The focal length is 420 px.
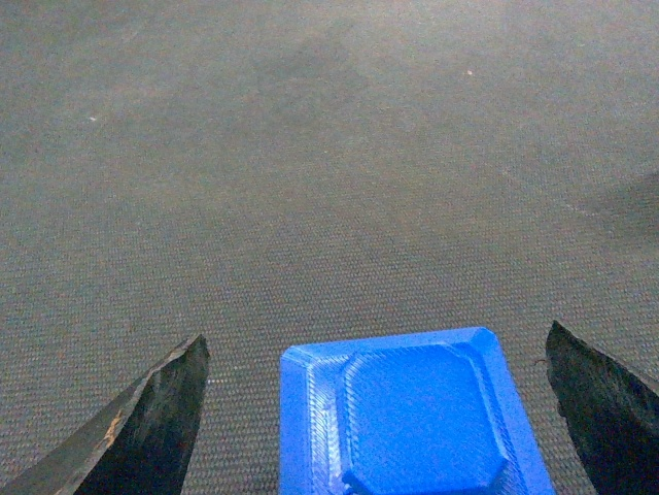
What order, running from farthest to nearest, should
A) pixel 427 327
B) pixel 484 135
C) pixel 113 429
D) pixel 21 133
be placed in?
1. pixel 21 133
2. pixel 484 135
3. pixel 427 327
4. pixel 113 429

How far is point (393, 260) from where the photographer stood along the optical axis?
0.19 metres

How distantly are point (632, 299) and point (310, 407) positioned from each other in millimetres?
159

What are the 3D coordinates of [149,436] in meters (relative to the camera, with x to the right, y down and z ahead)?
(-0.035, 0.033, 0.076)

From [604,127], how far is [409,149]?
0.395 feet

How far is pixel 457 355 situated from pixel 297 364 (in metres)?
0.03

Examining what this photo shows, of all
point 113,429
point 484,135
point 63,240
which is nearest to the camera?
point 113,429

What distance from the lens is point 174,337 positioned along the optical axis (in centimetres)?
17.3

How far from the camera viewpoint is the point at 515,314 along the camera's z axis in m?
0.17

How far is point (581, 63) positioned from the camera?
312 millimetres

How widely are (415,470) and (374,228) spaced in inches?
5.86

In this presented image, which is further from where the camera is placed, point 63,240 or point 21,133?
point 21,133

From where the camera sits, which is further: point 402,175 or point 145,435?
point 402,175

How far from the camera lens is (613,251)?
0.19 metres

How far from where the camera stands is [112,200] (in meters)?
0.24

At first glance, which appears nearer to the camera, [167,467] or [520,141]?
[167,467]

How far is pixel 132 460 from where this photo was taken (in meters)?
0.07

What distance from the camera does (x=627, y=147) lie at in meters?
0.24

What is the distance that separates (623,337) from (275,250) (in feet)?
0.49

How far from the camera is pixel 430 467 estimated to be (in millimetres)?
67

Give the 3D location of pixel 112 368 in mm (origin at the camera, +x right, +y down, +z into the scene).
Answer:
(-90, 44, 166)

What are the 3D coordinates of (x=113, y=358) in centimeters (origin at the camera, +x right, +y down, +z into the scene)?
(-9.1, 4.1, 16.9)
